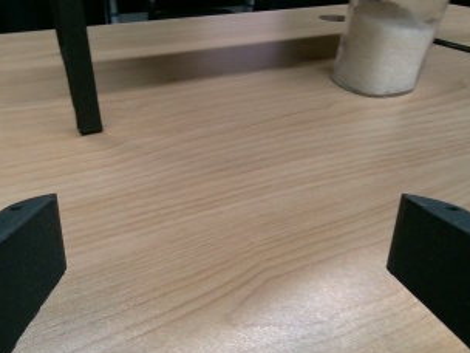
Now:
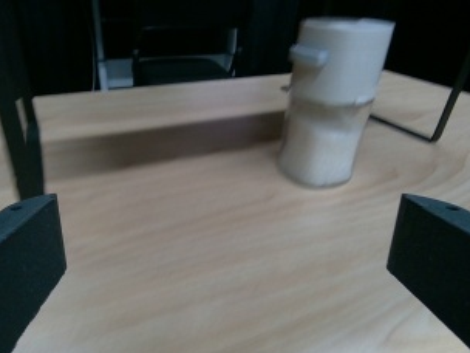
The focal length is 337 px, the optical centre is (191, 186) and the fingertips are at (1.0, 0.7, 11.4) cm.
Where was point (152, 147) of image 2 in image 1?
[195, 66]
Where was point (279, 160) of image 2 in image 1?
[333, 74]
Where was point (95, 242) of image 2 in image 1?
[154, 141]
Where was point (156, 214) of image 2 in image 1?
[212, 120]
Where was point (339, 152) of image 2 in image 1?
[407, 55]
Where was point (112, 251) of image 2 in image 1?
[172, 150]
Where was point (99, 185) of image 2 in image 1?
[148, 96]
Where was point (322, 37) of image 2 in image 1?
out of view
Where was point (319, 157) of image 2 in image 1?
[384, 61]
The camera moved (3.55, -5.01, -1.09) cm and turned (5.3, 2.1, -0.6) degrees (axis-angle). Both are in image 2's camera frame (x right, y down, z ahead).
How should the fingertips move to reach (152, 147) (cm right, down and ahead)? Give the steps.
Same point in image 1: (195, 66)
Lens distortion: small
Corrected for the turn = (195, 66) rotated by (-5.3, -2.1, 0.6) degrees = (184, 100)
Disparity in y = 100 - 147 = -47 px
Pixels from centre = 100 - 186 = -86 px
Depth = (focal length * move down - pixels from centre * move ahead) / disparity = (337 * (-5.01) - (-86) * (-1.09)) / (-47) = (-1688.37 - 93.74) / (-47) = -1782.11 / (-47) = 37.9 cm
Right of the camera = (x - centre x) * depth / focal length = (152 - 191) * 37.9 / 337 = -4.4 cm
Down from the camera = (y - centre y) * depth / focal length = (147 - 186) * 37.9 / 337 = -4.4 cm
Offset = (right, down, depth) - fingertips = (-4.4, -4.4, 37.9) - (1.0, 0.7, 11.4) = (-5.4, -5.1, 26.5) cm
Between the fingers? no
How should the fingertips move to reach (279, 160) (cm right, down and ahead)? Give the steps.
Same point in image 1: (333, 74)
Lens distortion: small
Corrected for the turn = (333, 74) rotated by (-5.3, -2.1, 0.6) degrees = (316, 110)
Disparity in y = 110 - 160 = -50 px
Pixels from centre = 110 - 186 = -76 px
Depth = (focal length * move down - pixels from centre * move ahead) / disparity = (337 * (-5.01) - (-76) * (-1.09)) / (-50) = (-1688.37 - 82.84) / (-50) = -1771.21 / (-50) = 35.4 cm
Right of the camera = (x - centre x) * depth / focal length = (279 - 191) * 35.4 / 337 = 9.2 cm
Down from the camera = (y - centre y) * depth / focal length = (160 - 186) * 35.4 / 337 = -2.7 cm
Offset = (right, down, depth) - fingertips = (9.2, -2.7, 35.4) - (1.0, 0.7, 11.4) = (8.2, -3.4, 24.0) cm
Between the fingers? no
